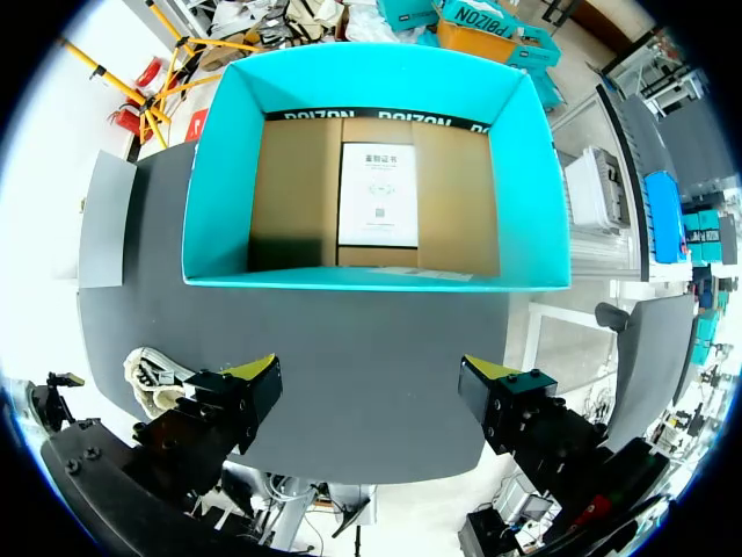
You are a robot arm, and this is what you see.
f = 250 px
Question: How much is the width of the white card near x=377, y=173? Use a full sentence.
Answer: Width-wise, the white card near x=377, y=173 comes in at 11.3 centimetres.

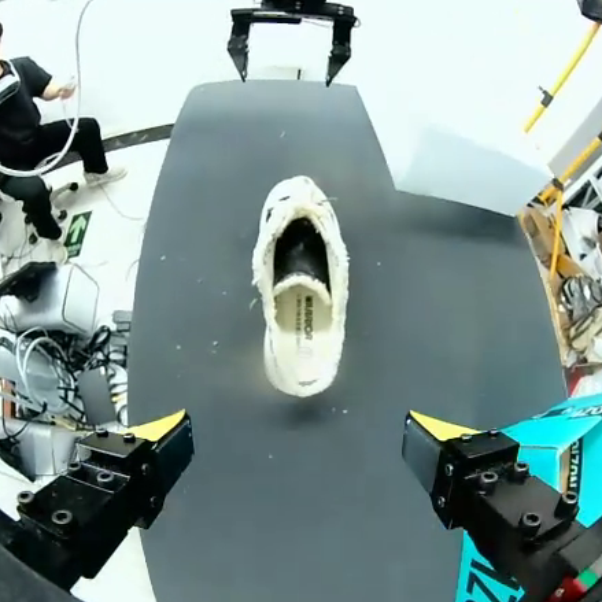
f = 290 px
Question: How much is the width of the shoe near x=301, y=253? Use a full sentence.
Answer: Width-wise, the shoe near x=301, y=253 comes in at 8.3 centimetres.

